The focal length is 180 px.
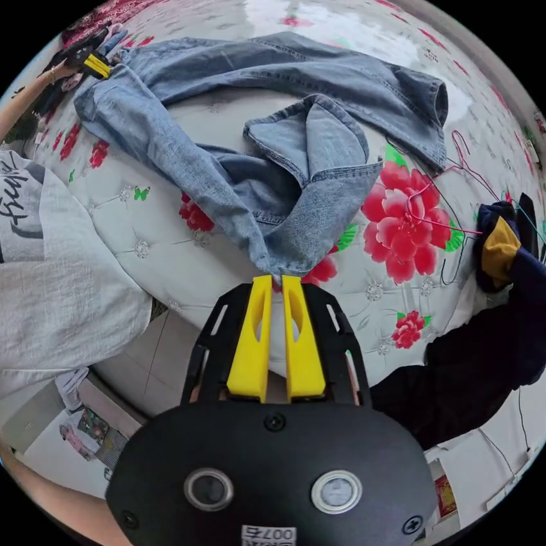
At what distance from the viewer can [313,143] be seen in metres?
0.178

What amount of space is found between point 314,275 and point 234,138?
0.228m

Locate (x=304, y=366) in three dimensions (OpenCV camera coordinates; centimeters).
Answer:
(1.3, 3.7, 6.4)

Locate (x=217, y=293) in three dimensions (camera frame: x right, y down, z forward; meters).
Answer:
(-0.082, 0.029, 0.256)

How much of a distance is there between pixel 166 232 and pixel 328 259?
0.242 meters

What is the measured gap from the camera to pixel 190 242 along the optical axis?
245 millimetres

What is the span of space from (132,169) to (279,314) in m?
0.352

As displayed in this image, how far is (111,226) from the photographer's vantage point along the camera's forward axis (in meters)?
0.248

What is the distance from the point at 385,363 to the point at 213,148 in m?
0.450

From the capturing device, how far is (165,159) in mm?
175

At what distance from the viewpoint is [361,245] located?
23.6cm

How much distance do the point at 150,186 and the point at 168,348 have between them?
4.512ft

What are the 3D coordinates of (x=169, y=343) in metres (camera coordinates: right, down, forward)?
(-0.809, 0.538, 1.199)

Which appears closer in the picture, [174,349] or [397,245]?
[397,245]

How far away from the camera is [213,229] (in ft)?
0.789

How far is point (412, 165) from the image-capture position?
20.6 centimetres

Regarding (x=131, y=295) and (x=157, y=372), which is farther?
(x=157, y=372)

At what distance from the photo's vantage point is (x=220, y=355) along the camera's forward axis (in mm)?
68

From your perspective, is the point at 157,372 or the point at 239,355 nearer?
the point at 239,355

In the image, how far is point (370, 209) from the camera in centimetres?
22.7

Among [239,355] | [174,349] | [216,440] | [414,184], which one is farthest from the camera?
[174,349]

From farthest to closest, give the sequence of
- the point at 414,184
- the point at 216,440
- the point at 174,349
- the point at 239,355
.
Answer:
the point at 174,349 > the point at 414,184 > the point at 239,355 > the point at 216,440

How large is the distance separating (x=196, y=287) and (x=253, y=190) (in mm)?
161
